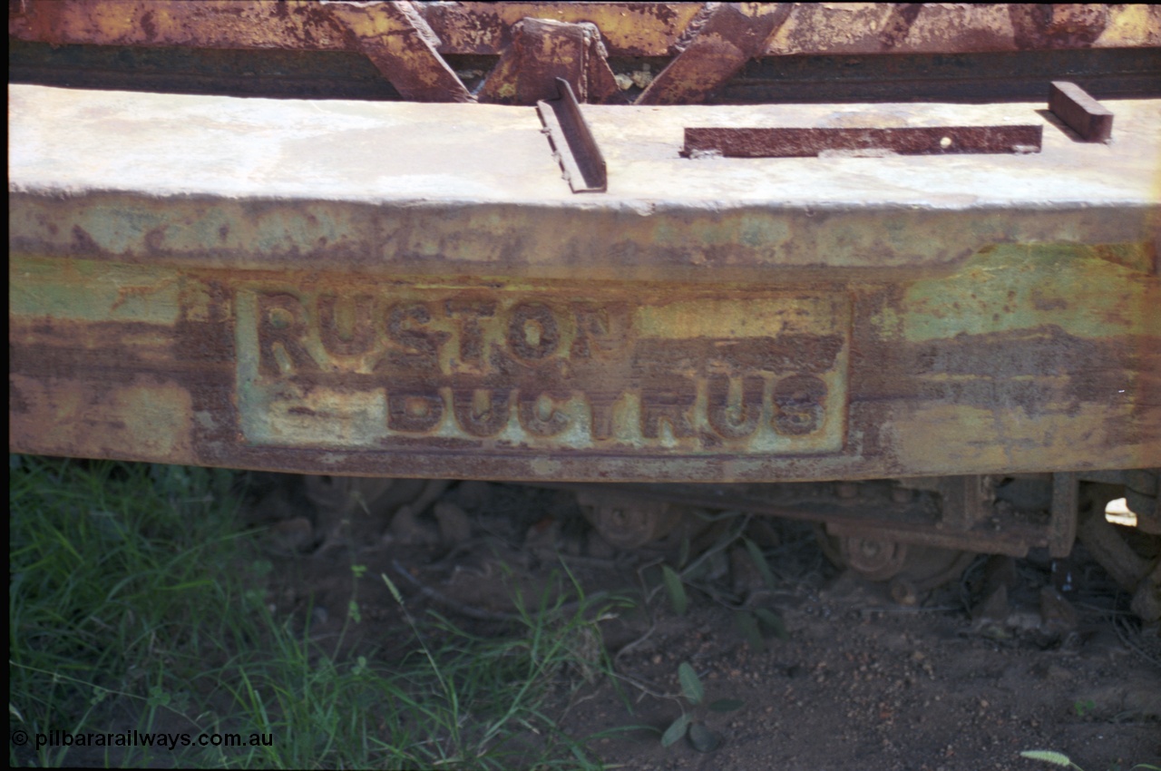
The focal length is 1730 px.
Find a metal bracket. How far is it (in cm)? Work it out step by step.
Position in the image: (572, 141)
Edge pixels: (556, 79), (595, 191)
Size in pixels = √((595 - 556)² + (191 - 79)²) = 119 px
Physical size ≈ 19.3 cm
Depth = focal length × physical size / size in pixels = 1730 × 19.3 / 119 = 280.6 cm
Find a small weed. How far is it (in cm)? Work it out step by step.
Position in the image: (692, 717)
Edge pixels: (692, 667), (696, 749)
Size in pixels = √((696 - 692)² + (749 - 667)²) = 82 px
Physical size ≈ 16.5 cm
Depth = focal length × physical size / size in pixels = 1730 × 16.5 / 82 = 348.1 cm
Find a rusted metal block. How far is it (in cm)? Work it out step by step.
Position in the image: (859, 140)
Edge pixels: (685, 143), (1040, 136)
Size in pixels = √((1040 - 685)² + (143 - 136)²) = 355 px
Physical size ≈ 57.4 cm
Depth = focal length × physical size / size in pixels = 1730 × 57.4 / 355 = 279.7 cm
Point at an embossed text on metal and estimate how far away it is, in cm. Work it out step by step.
Position in the image: (542, 368)
Edge pixels: (240, 364), (844, 373)
Size in pixels = √((844 - 240)² + (373 - 364)²) = 604 px
Physical size ≈ 97.0 cm
Depth = focal length × physical size / size in pixels = 1730 × 97.0 / 604 = 277.8 cm
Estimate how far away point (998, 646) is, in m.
3.71
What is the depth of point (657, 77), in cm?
315.8
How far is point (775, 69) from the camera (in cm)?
325.7
